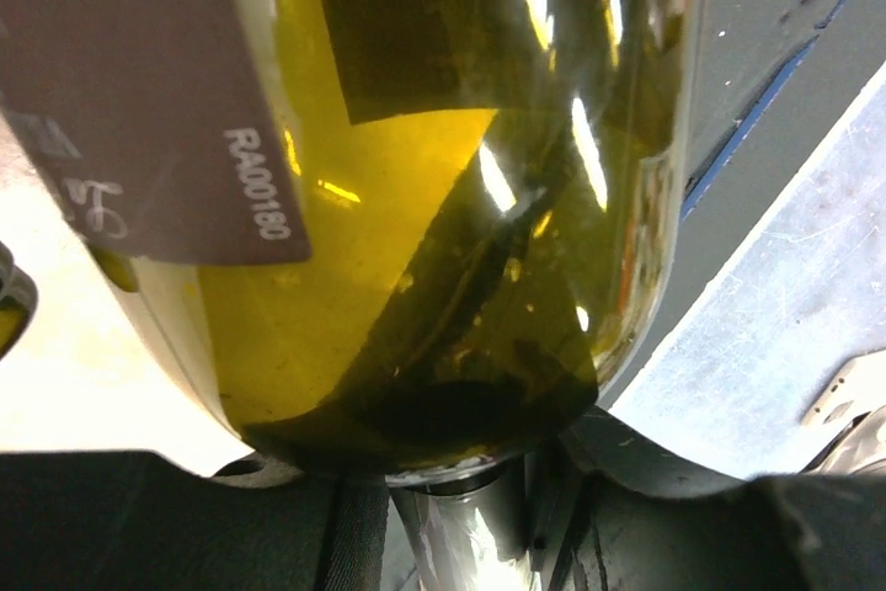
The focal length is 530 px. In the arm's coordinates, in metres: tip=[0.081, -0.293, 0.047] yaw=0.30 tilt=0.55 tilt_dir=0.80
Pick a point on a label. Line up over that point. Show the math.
Label: at (122, 85)
Spot straight below the gripper: (411, 299)
Error right in the image ~ -0.056 m
Error up in the image ~ 0.090 m
Image right, in the arm's axes = (cos(yaw), sin(yaw)) = (cos(0.30), sin(0.30)) = (0.955, 0.296)
Image up, in the arm's axes = (-sin(yaw), cos(yaw)) = (-0.296, 0.955)
Move = error right * image right + error up * image up = -0.056 * (0.955, 0.296) + 0.090 * (-0.296, 0.955) = (-0.080, 0.069) m
Goal = tip + move = (0.081, -0.293) + (-0.080, 0.069) = (0.001, -0.224) m
Length of the move = sqrt((-0.080)**2 + 0.069**2) = 0.106 m
Lined up before moving (within 0.02 m)? 0.106 >= 0.02, so no
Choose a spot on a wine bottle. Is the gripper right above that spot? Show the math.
Wine bottle: at (433, 140)
Spot straight below the gripper: (411, 299)
Error right in the image ~ -0.032 m (as if seen from straight overhead; perspective puts the point's pixel right of the landing spot)
Error up in the image ~ 0.084 m
Image right, in the arm's axes = (cos(yaw), sin(yaw)) = (cos(0.30), sin(0.30)) = (0.955, 0.296)
Image up, in the arm's axes = (-sin(yaw), cos(yaw)) = (-0.296, 0.955)
Move = error right * image right + error up * image up = -0.032 * (0.955, 0.296) + 0.084 * (-0.296, 0.955) = (-0.055, 0.071) m
Goal = tip + move = (0.081, -0.293) + (-0.055, 0.071) = (0.026, -0.222) m
Length of the move = sqrt((-0.055)**2 + 0.071**2) = 0.090 m
Lined up (within 0.02 m)? 0.090 >= 0.02, so no
